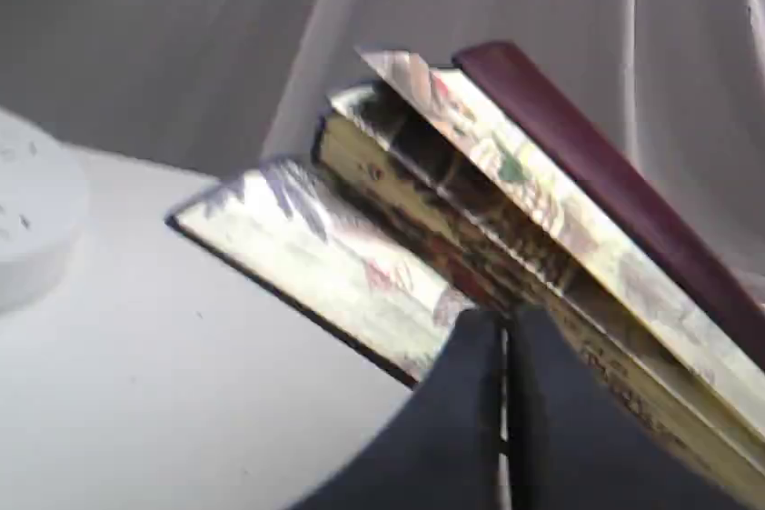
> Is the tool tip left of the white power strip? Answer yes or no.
No.
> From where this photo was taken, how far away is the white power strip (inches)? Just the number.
13.9
